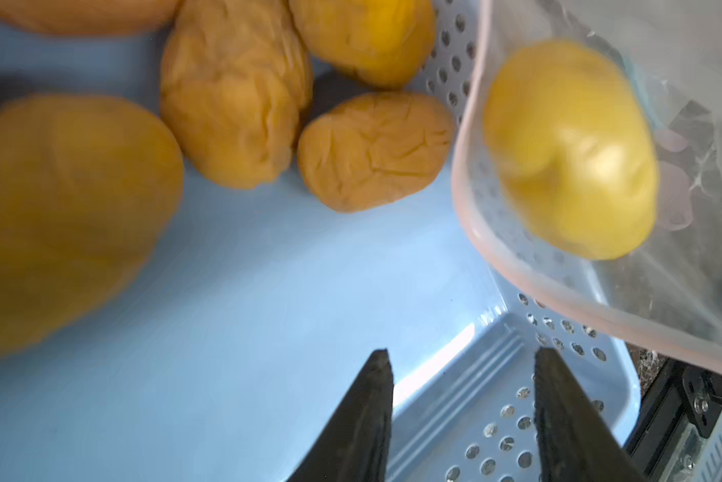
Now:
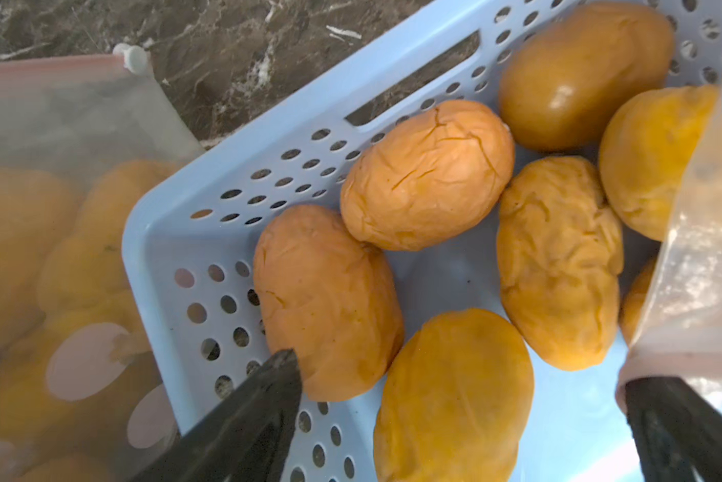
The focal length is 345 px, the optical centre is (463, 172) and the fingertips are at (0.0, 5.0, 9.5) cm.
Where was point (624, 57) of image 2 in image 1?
out of view
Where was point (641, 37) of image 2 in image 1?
out of view
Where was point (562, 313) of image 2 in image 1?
[224, 107]
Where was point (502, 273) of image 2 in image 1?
[164, 73]
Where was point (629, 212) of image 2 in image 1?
[303, 19]
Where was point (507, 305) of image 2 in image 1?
[164, 109]
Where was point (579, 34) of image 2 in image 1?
out of view
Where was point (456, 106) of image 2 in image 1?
out of view
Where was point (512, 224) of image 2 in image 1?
[187, 28]
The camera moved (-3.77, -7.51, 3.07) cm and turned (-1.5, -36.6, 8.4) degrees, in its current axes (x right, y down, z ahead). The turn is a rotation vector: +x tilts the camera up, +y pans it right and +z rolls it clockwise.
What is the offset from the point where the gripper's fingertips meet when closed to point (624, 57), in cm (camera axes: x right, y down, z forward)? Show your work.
In image 1: out of view, so can't triangulate
Depth by eye: about 14.3 cm
Right of the camera: about 6.7 cm
Down from the camera: about -4.5 cm
From the fingertips = (right, down, depth) - fingertips = (6.7, -4.5, 14.3) - (0.0, 5.0, 9.5) = (6.7, -9.5, 4.8) cm
Would closing now pinch that exact spot? no
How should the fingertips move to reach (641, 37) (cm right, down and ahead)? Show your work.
In image 1: out of view, so can't triangulate
Depth by eye: about 14.5 cm
Right of the camera: about 7.5 cm
Down from the camera: about -5.3 cm
From the fingertips = (right, down, depth) - fingertips = (7.5, -5.3, 14.5) - (0.0, 5.0, 9.5) = (7.5, -10.3, 5.0) cm
Would closing now pinch that exact spot? no
